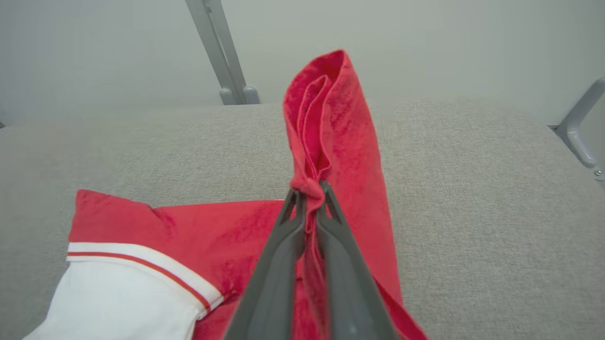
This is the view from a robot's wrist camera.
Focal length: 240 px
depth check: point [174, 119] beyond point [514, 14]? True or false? False.
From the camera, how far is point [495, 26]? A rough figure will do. ~51 cm.
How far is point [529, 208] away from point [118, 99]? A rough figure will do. ~100 cm.
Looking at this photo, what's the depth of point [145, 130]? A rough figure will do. ~36 cm.
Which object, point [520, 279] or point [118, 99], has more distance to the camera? Point [118, 99].
